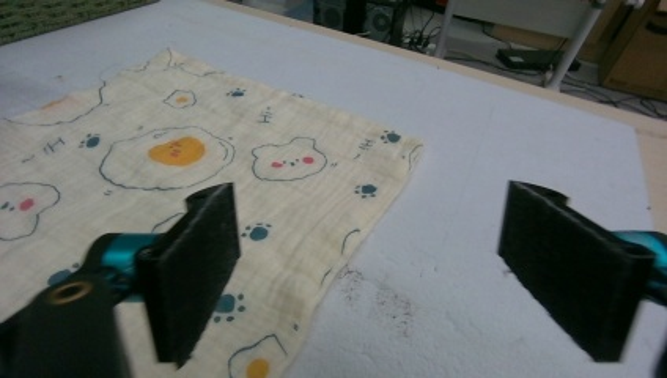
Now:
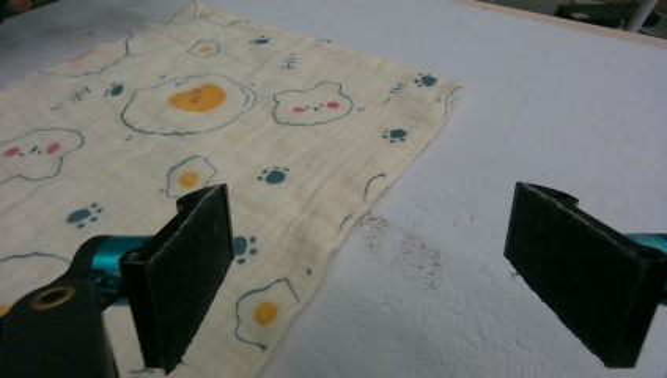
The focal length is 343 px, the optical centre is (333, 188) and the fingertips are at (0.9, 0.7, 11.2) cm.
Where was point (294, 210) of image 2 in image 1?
[278, 266]
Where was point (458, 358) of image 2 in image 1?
out of view
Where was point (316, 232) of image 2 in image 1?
[301, 288]
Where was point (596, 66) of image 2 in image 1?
[533, 125]
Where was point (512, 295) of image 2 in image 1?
[472, 339]
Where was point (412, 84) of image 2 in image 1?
[379, 141]
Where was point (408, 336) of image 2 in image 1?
out of view
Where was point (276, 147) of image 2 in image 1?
[257, 203]
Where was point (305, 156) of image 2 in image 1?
[286, 212]
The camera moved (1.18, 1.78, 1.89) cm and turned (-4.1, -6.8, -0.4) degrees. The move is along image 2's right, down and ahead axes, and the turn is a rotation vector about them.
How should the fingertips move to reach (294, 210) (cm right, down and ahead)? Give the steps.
Same point in image 1: (278, 266)
Lens distortion: small
Corrected for the turn = (278, 266) rotated by (4.1, 6.8, 0.4) degrees = (319, 240)
Shift in y = 240 - 210 = 30 px
Pixels from centre = 240 - 188 = 52 px
Depth = (focal length * move down - pixels from centre * move ahead) / shift = (343 * 1.78 - 52 * 1.89) / 30 = (610.54 - 98.28) / 30 = 512.26 / 30 = 17.1 cm
Right of the camera = (x - centre x) * depth / focal length = (294 - 333) * 17.1 / 343 = -1.9 cm
Down from the camera = (y - centre y) * depth / focal length = (210 - 188) * 17.1 / 343 = 1.1 cm
From the fingertips = (right, down, depth) - fingertips = (-1.9, 1.1, 17.1) - (0.9, 0.7, 11.2) = (-2.8, 0.4, 5.9) cm
Between the fingers? no
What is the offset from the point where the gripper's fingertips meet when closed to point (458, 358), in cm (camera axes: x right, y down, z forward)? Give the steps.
Same point in image 1: out of view, so can't triangulate
Depth by eye ~ 12.9 cm
Right of the camera = (x - centre x) * depth / focal length = (458 - 333) * 12.9 / 343 = 4.7 cm
Down from the camera = (y - centre y) * depth / focal length = (358 - 188) * 12.9 / 343 = 6.4 cm
From the fingertips = (right, down, depth) - fingertips = (4.7, 6.4, 12.9) - (0.9, 0.7, 11.2) = (3.8, 5.7, 1.7) cm
Between the fingers? no
